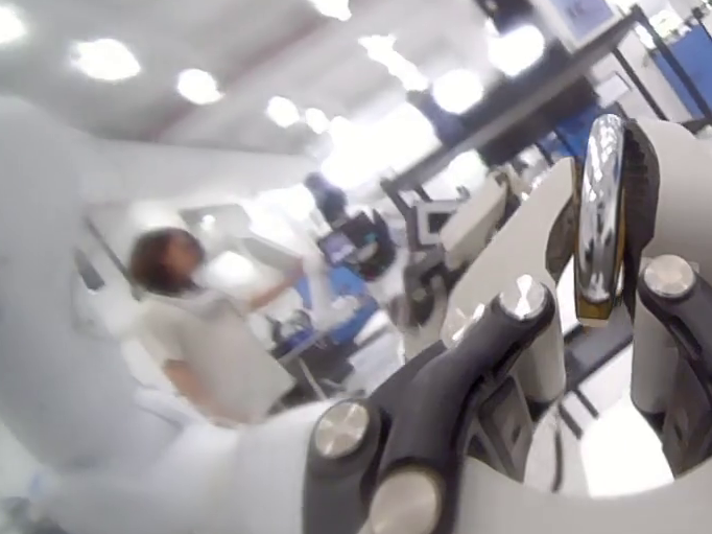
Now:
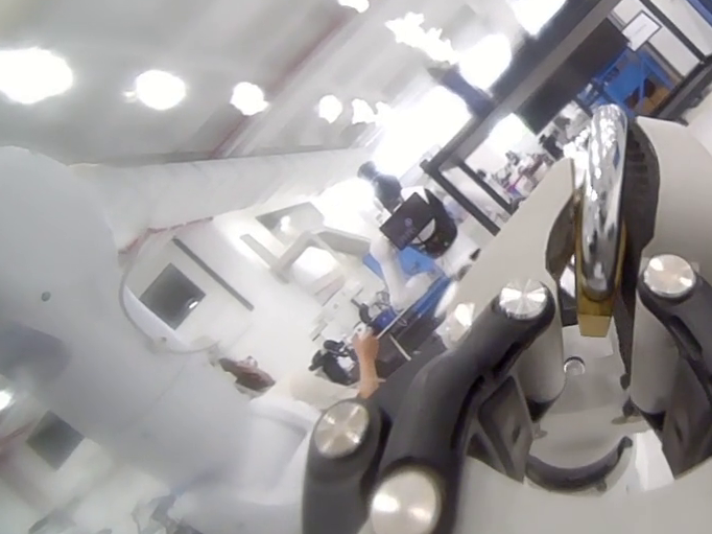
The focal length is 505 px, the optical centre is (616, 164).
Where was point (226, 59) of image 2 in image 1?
[184, 43]
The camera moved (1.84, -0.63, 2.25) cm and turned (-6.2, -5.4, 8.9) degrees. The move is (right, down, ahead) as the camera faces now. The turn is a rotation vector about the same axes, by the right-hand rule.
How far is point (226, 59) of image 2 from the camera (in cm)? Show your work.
In image 1: (184, 43)
Lens distortion: too large to triangulate
Depth ≈ 388.2 cm
